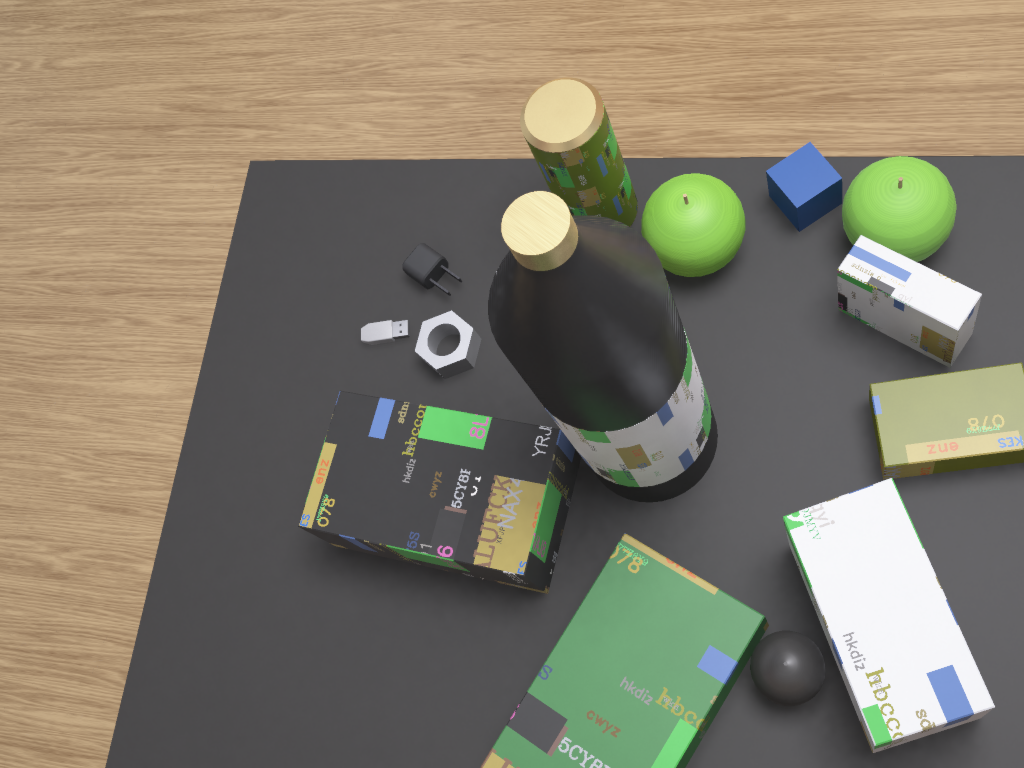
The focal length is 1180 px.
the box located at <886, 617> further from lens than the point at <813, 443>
no

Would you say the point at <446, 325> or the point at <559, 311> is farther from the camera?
The point at <446, 325> is more distant.

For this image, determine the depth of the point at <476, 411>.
The camera is 81.7 cm from the point at <476, 411>.

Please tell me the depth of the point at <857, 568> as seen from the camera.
Its depth is about 63.9 cm.

